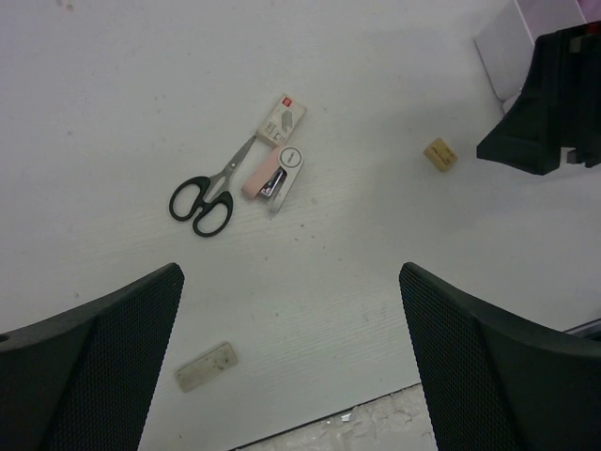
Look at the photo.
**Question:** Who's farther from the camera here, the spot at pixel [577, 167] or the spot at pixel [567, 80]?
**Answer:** In this photo, of the spot at pixel [577, 167] and the spot at pixel [567, 80], the more distant one is the spot at pixel [577, 167].

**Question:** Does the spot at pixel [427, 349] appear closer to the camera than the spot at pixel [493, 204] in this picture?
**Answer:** Yep

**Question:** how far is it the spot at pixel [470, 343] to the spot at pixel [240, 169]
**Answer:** The vector from the spot at pixel [470, 343] to the spot at pixel [240, 169] has a length of 12.4 in.

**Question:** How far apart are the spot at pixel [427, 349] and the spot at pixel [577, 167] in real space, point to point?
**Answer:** A string stretched from the spot at pixel [427, 349] to the spot at pixel [577, 167] would measure 18.7 in.

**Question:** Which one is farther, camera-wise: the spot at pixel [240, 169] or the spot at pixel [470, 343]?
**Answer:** In terms of distance to the camera, between the spot at pixel [240, 169] and the spot at pixel [470, 343] the larger belongs to the spot at pixel [240, 169].

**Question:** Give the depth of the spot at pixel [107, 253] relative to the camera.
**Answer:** Seen from the camera, the spot at pixel [107, 253] lies at a depth of 13.3 in.

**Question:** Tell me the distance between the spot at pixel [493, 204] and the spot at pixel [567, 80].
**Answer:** A string stretched from the spot at pixel [493, 204] to the spot at pixel [567, 80] would measure 7.8 in.

